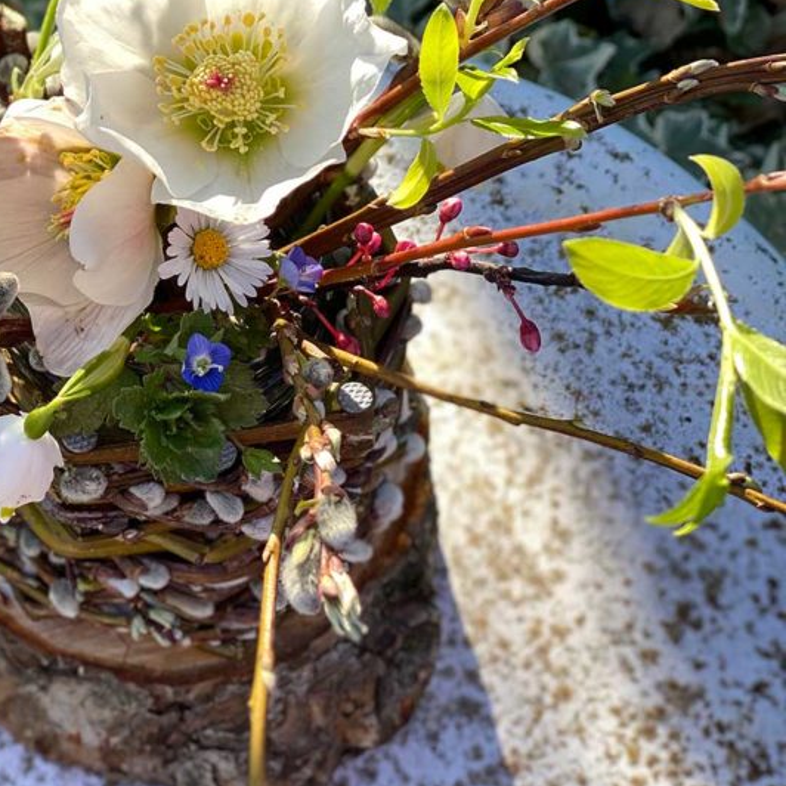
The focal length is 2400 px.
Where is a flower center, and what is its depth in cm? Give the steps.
Position in the image: (226, 81)
Edges: (223, 151), (229, 16)
Size in pixels = sqrt((229 - 223)^2 + (151 - 16)^2) = 135 px
Real size ≈ 2.7 cm
Depth = focal length * real size / size in pixels = 2400 * 2.7 / 135 = 48.0 cm
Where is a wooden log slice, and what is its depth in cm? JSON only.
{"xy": [185, 683], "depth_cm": 56.8}
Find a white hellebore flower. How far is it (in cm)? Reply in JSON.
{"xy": [223, 53], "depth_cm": 48.8}
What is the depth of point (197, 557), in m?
0.527
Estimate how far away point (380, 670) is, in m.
0.589
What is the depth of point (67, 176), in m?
0.492
